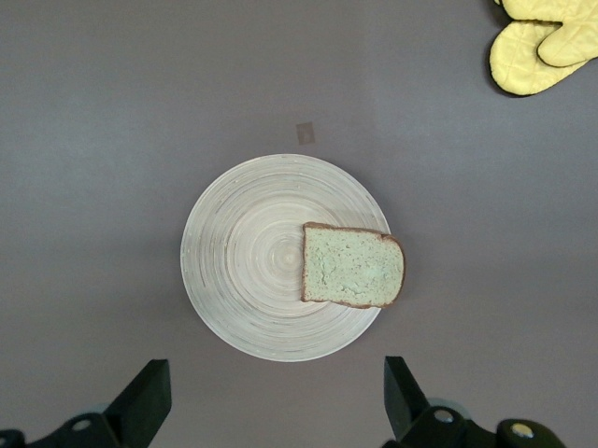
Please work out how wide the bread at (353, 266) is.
~14.1 centimeters
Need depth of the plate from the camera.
~54.0 centimeters
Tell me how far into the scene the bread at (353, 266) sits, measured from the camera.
~50.2 centimeters
